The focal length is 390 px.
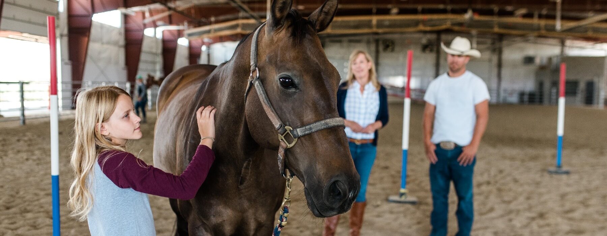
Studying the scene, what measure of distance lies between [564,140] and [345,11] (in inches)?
604

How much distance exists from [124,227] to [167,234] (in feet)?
6.84

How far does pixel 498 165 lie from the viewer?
249 inches

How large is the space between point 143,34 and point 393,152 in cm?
1380

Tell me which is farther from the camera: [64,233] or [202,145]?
[64,233]

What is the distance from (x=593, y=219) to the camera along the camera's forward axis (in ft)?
12.3

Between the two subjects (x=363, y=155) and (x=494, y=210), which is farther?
(x=494, y=210)

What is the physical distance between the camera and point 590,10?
1970 centimetres

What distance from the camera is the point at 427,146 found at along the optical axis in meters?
2.98

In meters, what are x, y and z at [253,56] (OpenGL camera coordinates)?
(-0.18, 0.22, -1.40)

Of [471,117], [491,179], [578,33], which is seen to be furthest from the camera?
[578,33]

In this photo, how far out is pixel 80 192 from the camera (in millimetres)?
1364

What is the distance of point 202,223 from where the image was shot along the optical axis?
71.0 inches

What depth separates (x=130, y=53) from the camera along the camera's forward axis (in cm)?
1736

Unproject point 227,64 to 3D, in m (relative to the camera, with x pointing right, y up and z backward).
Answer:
(-0.35, 0.25, -1.80)

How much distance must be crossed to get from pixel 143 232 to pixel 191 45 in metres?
22.5

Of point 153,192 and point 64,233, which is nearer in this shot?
point 153,192

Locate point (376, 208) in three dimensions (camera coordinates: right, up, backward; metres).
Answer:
(0.78, -0.97, -4.17)

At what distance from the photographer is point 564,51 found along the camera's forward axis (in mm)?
25359

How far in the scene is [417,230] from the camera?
352 centimetres

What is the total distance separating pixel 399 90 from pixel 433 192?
21.5 m

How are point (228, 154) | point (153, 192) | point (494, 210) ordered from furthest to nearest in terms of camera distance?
point (494, 210), point (228, 154), point (153, 192)

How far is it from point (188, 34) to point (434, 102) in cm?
1661
